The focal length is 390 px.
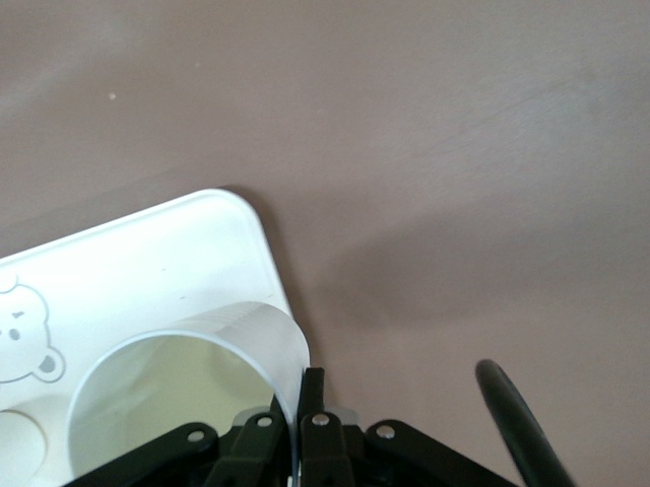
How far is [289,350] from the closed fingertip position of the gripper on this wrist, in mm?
19

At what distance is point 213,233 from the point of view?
27.8 centimetres

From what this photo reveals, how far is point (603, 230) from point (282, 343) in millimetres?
228

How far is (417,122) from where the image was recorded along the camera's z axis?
25.6 centimetres

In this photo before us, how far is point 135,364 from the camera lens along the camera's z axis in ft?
0.48

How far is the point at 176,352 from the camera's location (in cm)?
17.6

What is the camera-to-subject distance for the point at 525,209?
25.9 centimetres

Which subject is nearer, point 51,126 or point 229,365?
point 229,365

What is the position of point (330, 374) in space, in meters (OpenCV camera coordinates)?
(0.002, 0.096, 0.291)

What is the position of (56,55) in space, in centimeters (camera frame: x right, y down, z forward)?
(-18.9, -13.2, 27.1)

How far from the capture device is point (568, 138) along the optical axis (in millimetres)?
249

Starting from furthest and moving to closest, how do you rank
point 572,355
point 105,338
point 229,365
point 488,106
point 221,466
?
point 105,338
point 572,355
point 488,106
point 229,365
point 221,466

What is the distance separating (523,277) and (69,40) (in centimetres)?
35.2

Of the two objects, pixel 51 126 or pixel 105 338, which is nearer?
pixel 51 126

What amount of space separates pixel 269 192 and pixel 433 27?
0.490 ft

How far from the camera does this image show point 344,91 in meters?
0.26

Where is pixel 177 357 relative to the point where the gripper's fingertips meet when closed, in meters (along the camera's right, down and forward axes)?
(-0.057, -0.009, 0.013)

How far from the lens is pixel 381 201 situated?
0.875 feet

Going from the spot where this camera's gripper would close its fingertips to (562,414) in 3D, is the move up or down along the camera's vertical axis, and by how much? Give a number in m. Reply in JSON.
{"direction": "down", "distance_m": 0.061}

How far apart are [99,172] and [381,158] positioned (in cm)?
20.2

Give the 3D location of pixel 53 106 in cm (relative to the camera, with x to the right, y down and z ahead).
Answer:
(-19.5, -9.9, 27.7)

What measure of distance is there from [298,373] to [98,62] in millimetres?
259

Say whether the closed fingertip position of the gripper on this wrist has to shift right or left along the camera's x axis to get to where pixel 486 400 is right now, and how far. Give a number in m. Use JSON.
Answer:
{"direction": "right", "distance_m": 0.066}

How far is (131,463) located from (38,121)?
0.925 feet

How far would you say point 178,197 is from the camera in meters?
0.28

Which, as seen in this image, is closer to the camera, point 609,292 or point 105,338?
point 609,292

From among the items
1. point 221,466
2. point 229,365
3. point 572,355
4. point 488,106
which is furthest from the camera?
point 572,355
